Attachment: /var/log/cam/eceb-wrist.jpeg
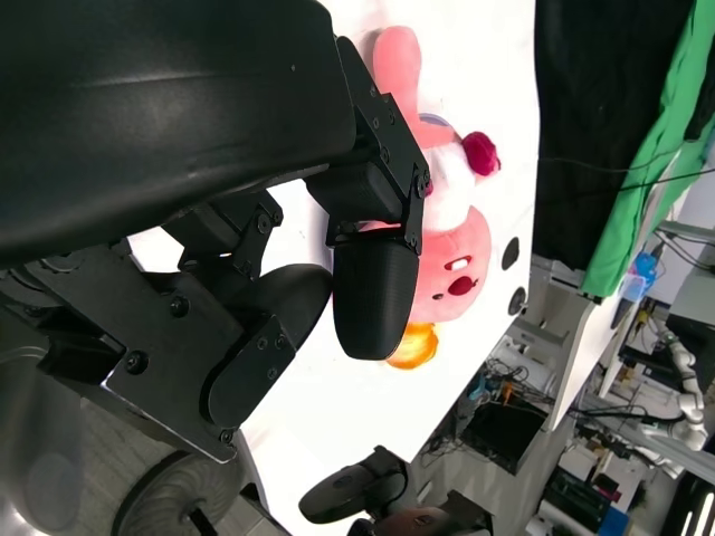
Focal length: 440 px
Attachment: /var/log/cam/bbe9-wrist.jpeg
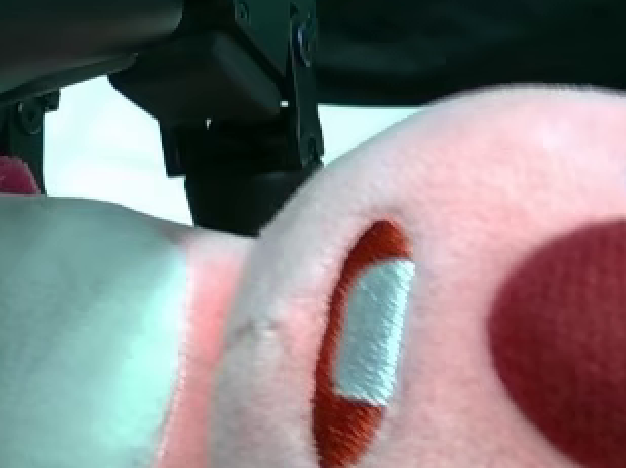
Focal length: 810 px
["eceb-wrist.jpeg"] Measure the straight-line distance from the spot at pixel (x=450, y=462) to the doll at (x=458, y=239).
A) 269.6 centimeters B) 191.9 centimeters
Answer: A)
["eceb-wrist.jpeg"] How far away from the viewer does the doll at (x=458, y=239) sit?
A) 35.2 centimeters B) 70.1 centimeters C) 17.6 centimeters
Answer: A)
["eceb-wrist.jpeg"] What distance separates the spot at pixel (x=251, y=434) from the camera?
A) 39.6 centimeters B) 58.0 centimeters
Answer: A)
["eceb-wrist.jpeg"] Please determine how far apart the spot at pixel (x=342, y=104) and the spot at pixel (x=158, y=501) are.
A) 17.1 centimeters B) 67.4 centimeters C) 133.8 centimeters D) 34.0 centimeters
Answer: C)
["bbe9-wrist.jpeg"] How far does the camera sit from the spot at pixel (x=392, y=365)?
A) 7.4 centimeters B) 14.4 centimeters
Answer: A)
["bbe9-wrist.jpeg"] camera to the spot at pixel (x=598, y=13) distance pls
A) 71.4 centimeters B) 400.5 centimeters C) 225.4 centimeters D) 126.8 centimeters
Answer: A)
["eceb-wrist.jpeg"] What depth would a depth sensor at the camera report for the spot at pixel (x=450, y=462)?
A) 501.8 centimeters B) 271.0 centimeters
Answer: B)
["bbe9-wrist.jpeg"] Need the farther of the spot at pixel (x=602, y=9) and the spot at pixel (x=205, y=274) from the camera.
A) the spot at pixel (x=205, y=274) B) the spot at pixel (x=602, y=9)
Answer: B)
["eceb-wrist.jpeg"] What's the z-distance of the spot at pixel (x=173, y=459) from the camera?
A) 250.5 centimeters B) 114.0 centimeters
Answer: B)
